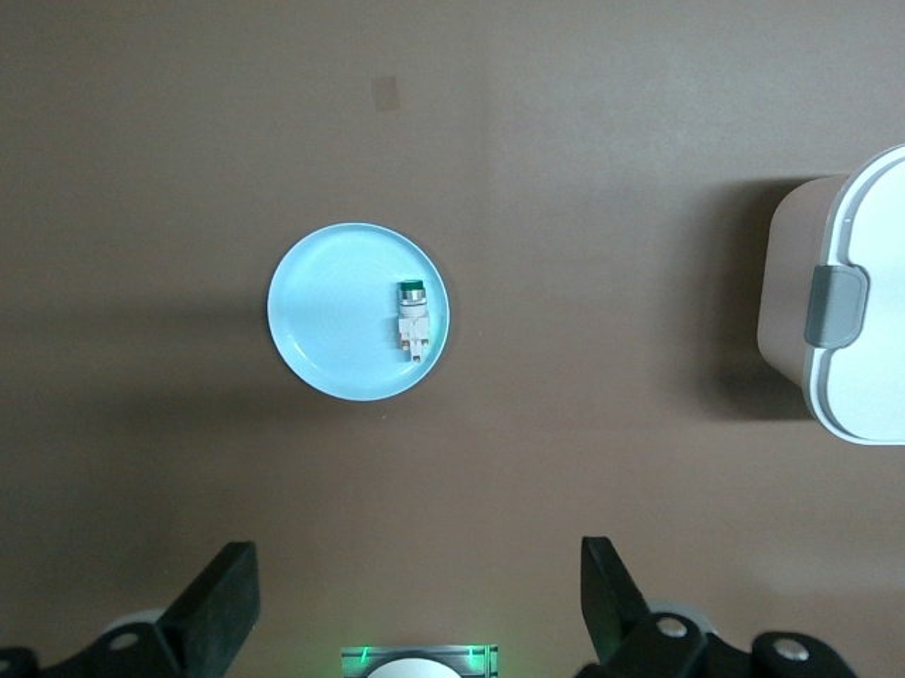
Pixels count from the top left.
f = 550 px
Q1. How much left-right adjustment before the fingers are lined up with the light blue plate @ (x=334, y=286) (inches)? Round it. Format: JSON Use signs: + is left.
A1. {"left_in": 5}

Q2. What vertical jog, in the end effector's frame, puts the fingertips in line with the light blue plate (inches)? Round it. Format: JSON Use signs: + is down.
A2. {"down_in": -3}

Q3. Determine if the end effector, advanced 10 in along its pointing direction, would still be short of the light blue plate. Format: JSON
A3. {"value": true}

